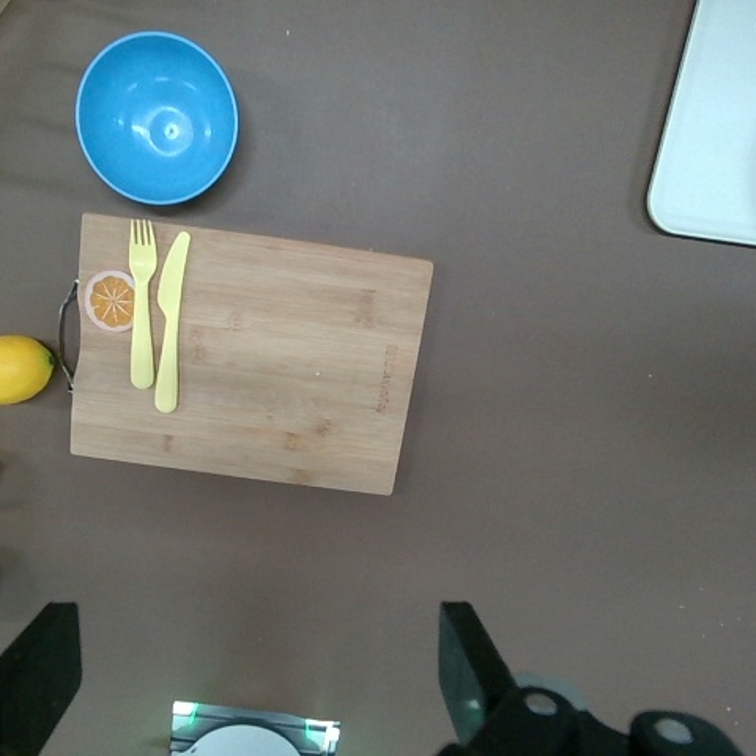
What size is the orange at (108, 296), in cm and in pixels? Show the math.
Actual size ~ 5.5 cm
Edges: (108, 271), (108, 329)
Size in the image = 329 - 271 = 58 px
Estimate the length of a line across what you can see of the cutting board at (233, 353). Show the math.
Actual size ~ 32.5 cm
Edges: (81, 333), (413, 378)
Size in the image = sqrt((413 - 81)**2 + (378 - 333)**2) = 335 px
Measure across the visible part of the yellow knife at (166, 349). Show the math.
Actual size ~ 16.5 cm
Edges: (162, 411), (175, 240)
Size in the image = sqrt((175 - 162)**2 + (411 - 240)**2) = 171 px
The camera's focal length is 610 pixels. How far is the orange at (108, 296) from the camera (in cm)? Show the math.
Depth = focal length * actual size / size in the image = 610 * 5.5 / 58 = 57.8 cm
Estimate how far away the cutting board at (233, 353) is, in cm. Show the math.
Depth = focal length * actual size / size in the image = 610 * 32.5 / 335 = 59.2 cm
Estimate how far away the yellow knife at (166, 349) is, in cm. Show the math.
Depth = focal length * actual size / size in the image = 610 * 16.5 / 171 = 58.9 cm
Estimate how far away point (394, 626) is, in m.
0.67
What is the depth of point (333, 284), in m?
0.58
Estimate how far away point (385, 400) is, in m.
0.60
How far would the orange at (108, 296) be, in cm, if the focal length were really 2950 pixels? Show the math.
Depth = focal length * actual size / size in the image = 2950 * 5.5 / 58 = 279.7 cm
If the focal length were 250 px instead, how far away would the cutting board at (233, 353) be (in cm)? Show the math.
Depth = focal length * actual size / size in the image = 250 * 32.5 / 335 = 24.3 cm
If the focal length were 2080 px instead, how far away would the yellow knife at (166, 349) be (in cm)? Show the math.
Depth = focal length * actual size / size in the image = 2080 * 16.5 / 171 = 200.7 cm
